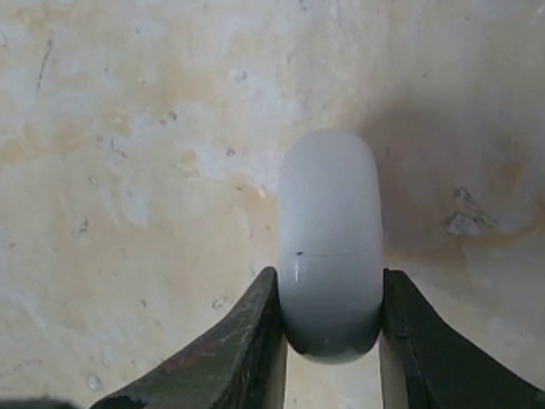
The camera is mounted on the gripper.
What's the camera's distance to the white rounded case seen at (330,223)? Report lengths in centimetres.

The camera is 11.3 centimetres from the white rounded case seen at (330,223).

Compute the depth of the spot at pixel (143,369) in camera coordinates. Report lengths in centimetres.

It's 23.3 centimetres away.

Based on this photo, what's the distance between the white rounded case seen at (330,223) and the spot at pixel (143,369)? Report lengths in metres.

That's roughly 0.143 metres.

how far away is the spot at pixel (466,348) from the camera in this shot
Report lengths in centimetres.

Roughly 9.2 centimetres.

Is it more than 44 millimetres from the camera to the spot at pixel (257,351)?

Yep

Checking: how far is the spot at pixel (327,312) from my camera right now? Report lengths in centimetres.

Maybe 11.5 centimetres.

